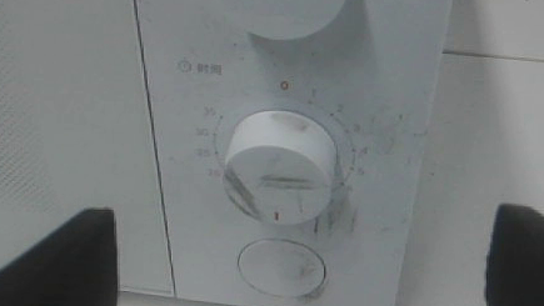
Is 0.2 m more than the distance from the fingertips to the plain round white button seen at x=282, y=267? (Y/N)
Y.

